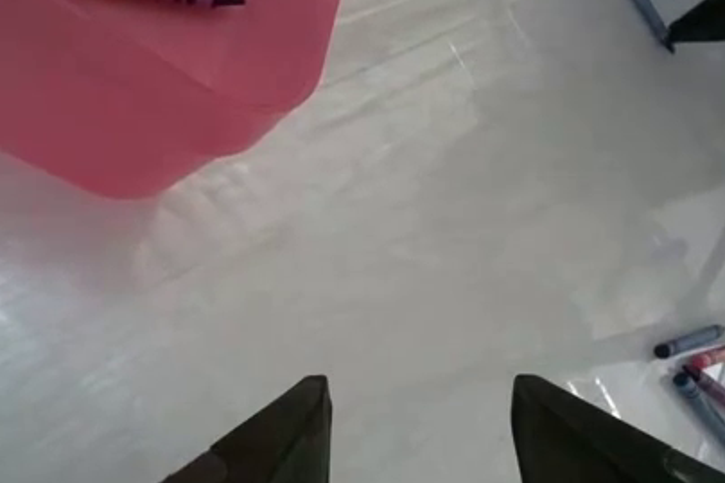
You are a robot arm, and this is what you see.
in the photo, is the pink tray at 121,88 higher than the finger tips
Yes.
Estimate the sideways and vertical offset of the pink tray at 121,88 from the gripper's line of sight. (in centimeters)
Left: 5.9 cm, then up: 5.6 cm.
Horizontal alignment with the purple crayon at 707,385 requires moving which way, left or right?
Right.
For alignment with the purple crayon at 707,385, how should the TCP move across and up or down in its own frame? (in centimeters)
Right: 20.6 cm, then down: 11.9 cm.
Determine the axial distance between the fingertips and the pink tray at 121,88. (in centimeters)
2.4 cm.
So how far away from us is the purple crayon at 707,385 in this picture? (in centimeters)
36.8 cm.
